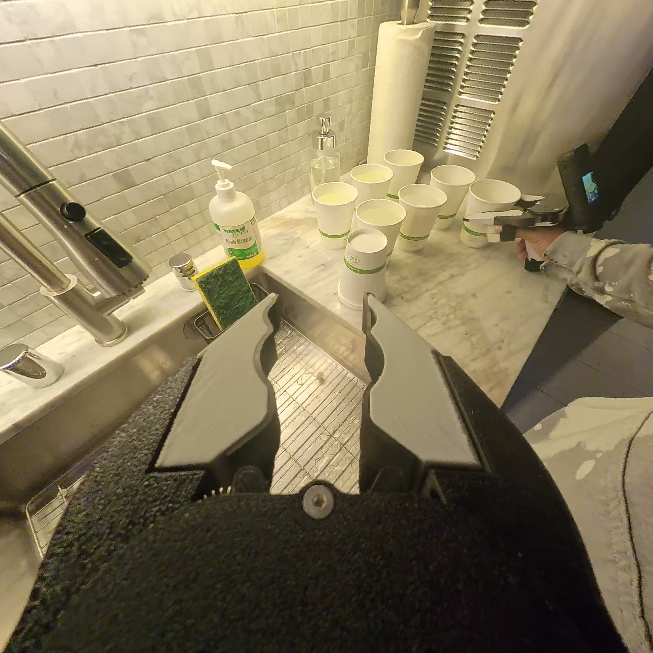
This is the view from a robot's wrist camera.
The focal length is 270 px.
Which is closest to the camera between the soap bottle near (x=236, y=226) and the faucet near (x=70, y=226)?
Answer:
faucet
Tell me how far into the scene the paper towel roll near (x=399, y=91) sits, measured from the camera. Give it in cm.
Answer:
60.4
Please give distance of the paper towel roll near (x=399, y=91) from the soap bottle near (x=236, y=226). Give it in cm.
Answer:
47.9
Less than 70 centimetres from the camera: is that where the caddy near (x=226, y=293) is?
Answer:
yes
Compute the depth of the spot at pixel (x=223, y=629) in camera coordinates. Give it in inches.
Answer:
1.5
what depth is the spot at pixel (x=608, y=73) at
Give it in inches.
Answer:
19.2
